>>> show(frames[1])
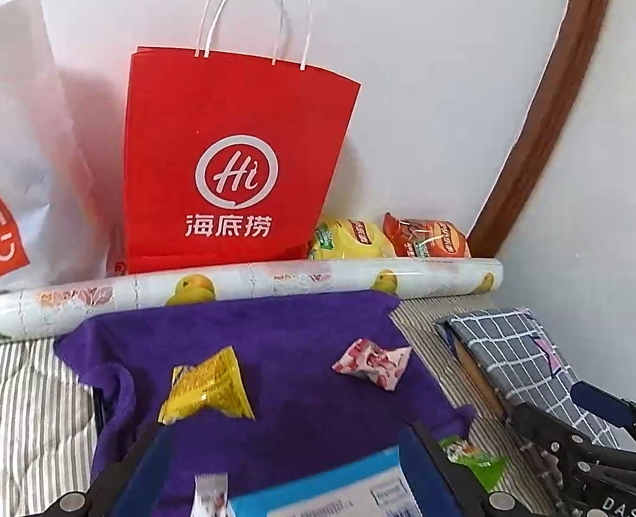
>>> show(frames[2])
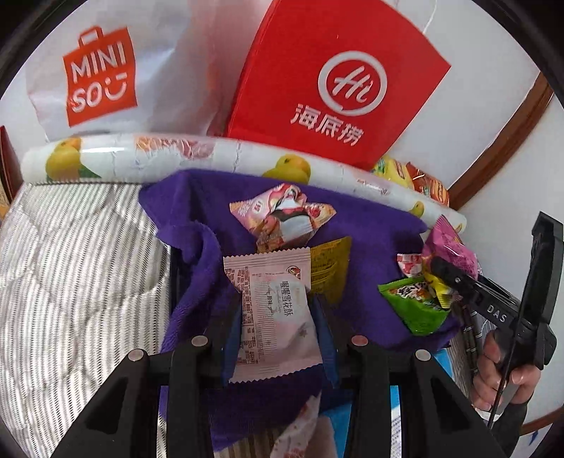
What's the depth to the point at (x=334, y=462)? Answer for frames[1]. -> Around 28.6 cm.
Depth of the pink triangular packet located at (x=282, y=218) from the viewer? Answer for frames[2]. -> Close to 15.3 cm.
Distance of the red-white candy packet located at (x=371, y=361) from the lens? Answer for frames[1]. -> 37.1 cm, roughly.
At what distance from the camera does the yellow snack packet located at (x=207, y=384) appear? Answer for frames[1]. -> Close to 26.3 cm.
